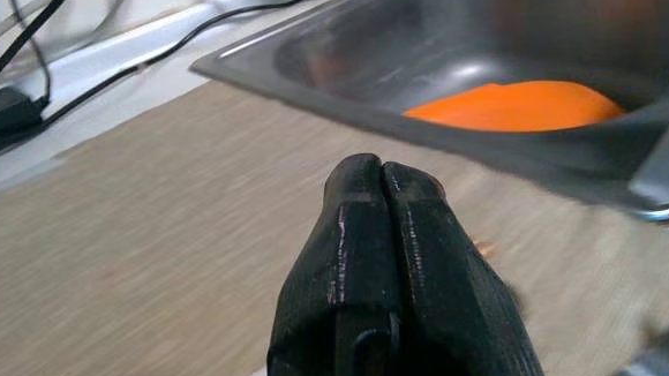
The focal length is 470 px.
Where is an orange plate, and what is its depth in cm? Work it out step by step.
Location: (534, 106)
Edges: (418, 106), (619, 106)
Apparent size = 619 - 418 = 201 px
Actual size ≈ 23.0 cm
Depth = focal length × actual size / apparent size = 470 × 23.0 / 201 = 53.8 cm
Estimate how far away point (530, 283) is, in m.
0.185
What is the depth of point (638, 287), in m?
0.175
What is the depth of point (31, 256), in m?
0.257
